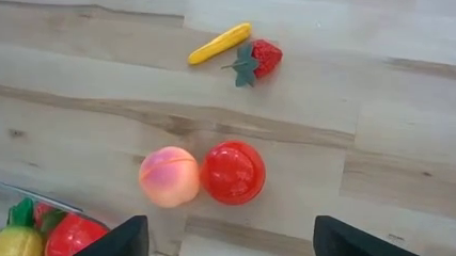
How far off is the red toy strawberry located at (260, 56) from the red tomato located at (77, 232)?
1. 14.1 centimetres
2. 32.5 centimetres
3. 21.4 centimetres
3
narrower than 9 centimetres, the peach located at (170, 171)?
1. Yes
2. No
1
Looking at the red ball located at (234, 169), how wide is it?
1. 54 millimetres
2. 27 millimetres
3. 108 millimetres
1
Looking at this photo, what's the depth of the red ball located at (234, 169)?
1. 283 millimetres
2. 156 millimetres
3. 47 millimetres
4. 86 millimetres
1
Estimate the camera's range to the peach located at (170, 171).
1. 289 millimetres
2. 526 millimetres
1
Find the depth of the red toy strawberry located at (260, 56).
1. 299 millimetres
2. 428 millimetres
1
